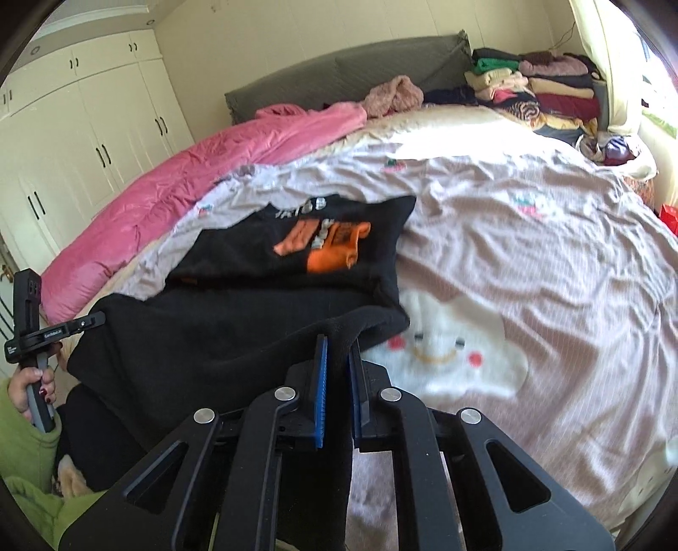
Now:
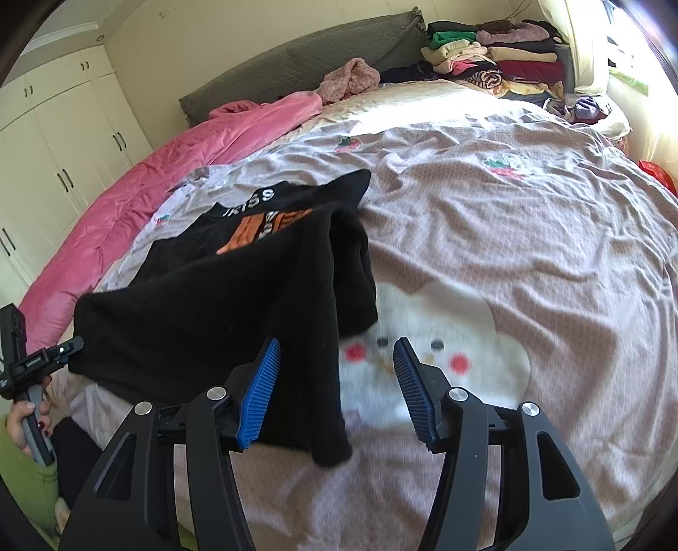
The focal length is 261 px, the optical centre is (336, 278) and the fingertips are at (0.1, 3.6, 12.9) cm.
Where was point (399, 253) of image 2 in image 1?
[436, 269]
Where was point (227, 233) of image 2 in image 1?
[282, 232]
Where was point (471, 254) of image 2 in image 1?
[493, 278]
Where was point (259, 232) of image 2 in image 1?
[314, 236]
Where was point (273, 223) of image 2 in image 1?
[328, 230]
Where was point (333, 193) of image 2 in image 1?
[382, 212]
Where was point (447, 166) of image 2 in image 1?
[481, 200]
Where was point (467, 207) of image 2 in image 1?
[494, 238]
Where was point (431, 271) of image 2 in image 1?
[461, 287]
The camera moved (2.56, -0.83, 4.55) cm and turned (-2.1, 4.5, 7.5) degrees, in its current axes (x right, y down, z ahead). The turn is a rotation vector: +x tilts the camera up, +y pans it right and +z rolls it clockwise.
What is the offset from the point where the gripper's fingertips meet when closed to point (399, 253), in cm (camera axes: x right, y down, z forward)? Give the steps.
In image 1: (436, 269)
Lens distortion: too large to triangulate
Estimated depth ≈ 19.1 cm
Right of the camera = (x - centre x) * depth / focal length = (399 - 336) * 19.1 / 261 = 4.6 cm
Down from the camera = (y - centre y) * depth / focal length = (253 - 278) * 19.1 / 261 = -1.8 cm
Offset = (right, down, depth) - fingertips = (4.6, -1.8, 19.1) - (0.1, 3.6, 12.9) = (4.5, -5.4, 6.2) cm
Is that point where the fingertips would close? no
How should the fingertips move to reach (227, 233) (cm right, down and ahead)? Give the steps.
In image 1: (282, 232)
Lens distortion: too large to triangulate
Estimated depth ≈ 31.7 cm
Right of the camera ≈ -14.4 cm
Down from the camera ≈ -5.9 cm
Offset = (right, down, depth) - fingertips = (-14.4, -5.9, 31.7) - (0.1, 3.6, 12.9) = (-14.5, -9.5, 18.8) cm
Is that point where the fingertips would close? no
